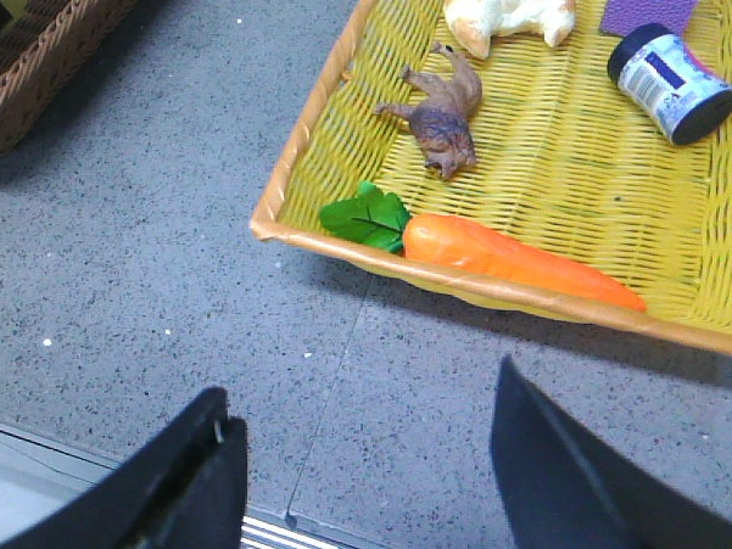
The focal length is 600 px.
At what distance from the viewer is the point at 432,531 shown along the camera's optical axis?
11.96 inches

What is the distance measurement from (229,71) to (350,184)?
0.584 ft

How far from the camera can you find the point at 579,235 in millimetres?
382

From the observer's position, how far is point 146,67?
19.29 inches

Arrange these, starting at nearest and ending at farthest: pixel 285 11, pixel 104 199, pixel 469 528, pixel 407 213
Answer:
1. pixel 469 528
2. pixel 407 213
3. pixel 104 199
4. pixel 285 11

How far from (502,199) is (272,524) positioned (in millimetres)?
241

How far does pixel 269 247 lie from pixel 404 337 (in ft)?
0.360

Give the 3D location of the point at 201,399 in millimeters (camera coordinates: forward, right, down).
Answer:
(105, -29, 22)

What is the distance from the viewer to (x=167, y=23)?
521mm

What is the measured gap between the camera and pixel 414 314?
0.367 meters

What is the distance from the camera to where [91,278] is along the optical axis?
1.272 feet

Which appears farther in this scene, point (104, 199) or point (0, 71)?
point (0, 71)

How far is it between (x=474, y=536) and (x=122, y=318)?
0.784 ft

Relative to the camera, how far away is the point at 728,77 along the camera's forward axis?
433 mm

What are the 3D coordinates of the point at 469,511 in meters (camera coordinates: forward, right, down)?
(0.308, 0.052, 0.120)

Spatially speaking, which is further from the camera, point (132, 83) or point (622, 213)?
point (132, 83)

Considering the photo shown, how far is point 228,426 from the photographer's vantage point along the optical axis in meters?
0.102

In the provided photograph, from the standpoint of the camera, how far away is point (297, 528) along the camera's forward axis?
307 mm

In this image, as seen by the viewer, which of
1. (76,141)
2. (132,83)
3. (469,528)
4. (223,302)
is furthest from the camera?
(132,83)

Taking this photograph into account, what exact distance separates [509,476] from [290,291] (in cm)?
28.3

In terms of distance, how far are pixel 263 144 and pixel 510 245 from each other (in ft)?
0.673

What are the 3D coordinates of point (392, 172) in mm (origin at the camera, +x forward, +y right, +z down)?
(413, 18, -71)

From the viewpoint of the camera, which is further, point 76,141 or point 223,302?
point 76,141
